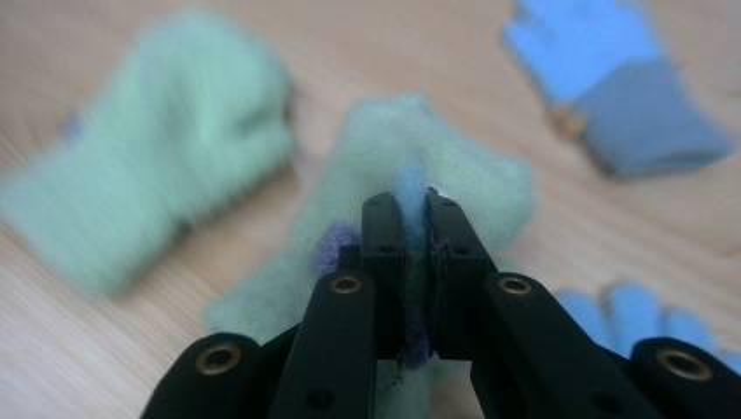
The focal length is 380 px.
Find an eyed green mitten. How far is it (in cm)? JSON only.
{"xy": [180, 142], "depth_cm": 13.2}
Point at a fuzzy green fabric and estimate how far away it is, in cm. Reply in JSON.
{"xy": [479, 171], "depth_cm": 11.7}
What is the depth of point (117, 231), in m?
0.12
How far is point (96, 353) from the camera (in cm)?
12.1
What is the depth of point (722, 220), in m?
0.16
